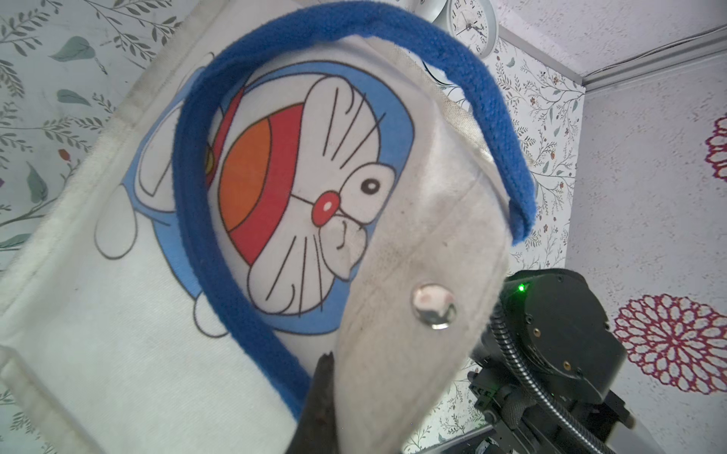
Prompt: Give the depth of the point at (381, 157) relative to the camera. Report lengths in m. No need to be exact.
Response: approximately 0.11 m

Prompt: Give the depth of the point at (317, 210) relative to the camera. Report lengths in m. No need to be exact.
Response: approximately 0.12 m

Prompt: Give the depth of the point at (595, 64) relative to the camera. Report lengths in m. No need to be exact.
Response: approximately 0.57 m

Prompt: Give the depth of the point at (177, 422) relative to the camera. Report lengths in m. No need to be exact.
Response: approximately 0.12 m

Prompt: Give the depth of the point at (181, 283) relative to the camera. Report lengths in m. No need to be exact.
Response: approximately 0.13 m

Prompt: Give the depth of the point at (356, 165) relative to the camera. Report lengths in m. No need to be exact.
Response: approximately 0.12 m

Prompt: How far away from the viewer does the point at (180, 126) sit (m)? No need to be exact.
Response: approximately 0.14 m

